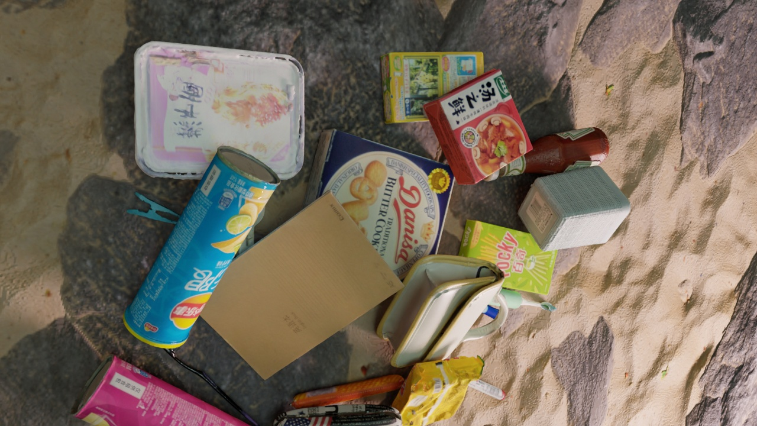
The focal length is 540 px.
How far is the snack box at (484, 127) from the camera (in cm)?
69.2
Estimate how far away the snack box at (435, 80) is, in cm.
70.9
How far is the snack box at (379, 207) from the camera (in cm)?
68.6
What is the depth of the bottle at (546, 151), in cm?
77.6
